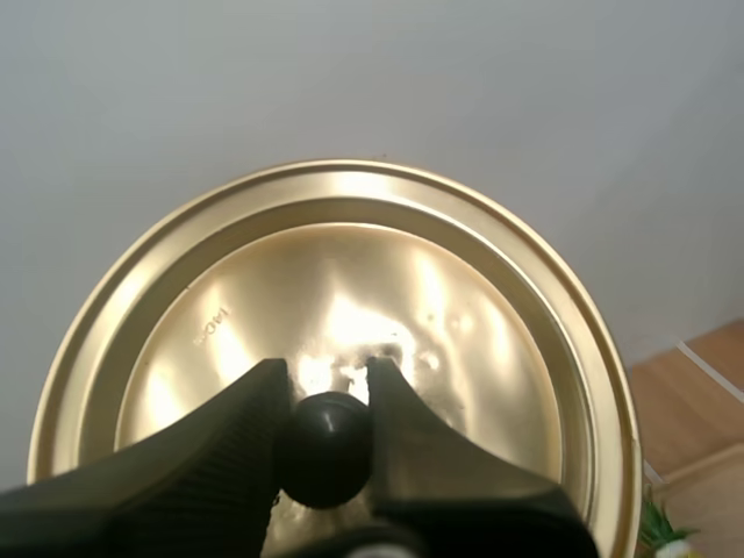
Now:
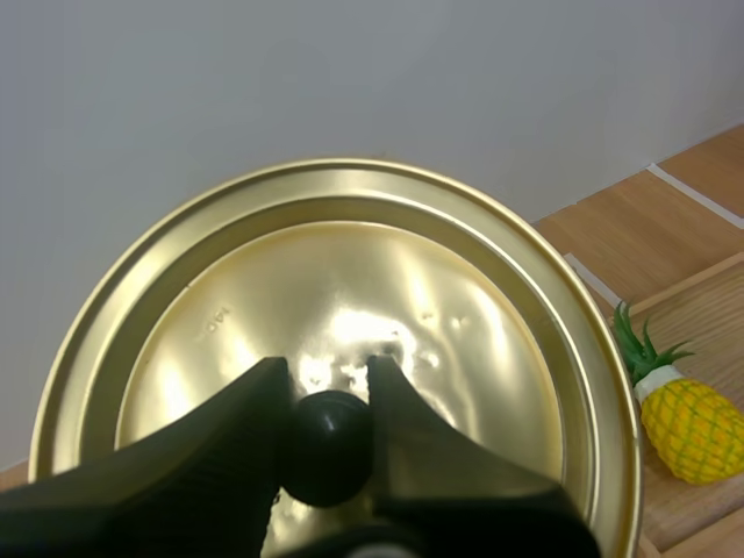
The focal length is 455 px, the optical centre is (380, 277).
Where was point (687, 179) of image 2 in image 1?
[711, 359]
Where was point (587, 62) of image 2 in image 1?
[618, 292]
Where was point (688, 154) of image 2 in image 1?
[714, 334]
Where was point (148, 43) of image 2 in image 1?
hidden
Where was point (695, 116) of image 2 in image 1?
[715, 310]
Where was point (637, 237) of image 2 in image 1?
[667, 411]
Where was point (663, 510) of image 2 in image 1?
out of view
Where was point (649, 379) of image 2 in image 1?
[665, 551]
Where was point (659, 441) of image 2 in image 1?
out of view
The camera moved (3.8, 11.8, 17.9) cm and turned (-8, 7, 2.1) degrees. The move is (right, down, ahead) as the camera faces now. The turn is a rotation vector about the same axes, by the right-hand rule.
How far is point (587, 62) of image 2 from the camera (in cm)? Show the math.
Same point in image 1: (618, 292)
Lens distortion: small
Without the rotation = (618, 292) rotated by (8, -7, -2.1) degrees = (552, 222)
Shift in y = 222 - 62 = 160 px
Pixels from centre = 222 - 277 = -55 px
Depth = (focal length × move down - pixels from centre × move ahead) / shift = (455 × 11.8 - (-55) × 17.9) / 160 = (5369 - (-984.5)) / 160 = 6353.5 / 160 = 39.7 cm
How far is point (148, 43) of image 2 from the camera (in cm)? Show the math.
Same point in image 1: hidden, so can't triangulate
Estimated depth ≈ 25.3 cm
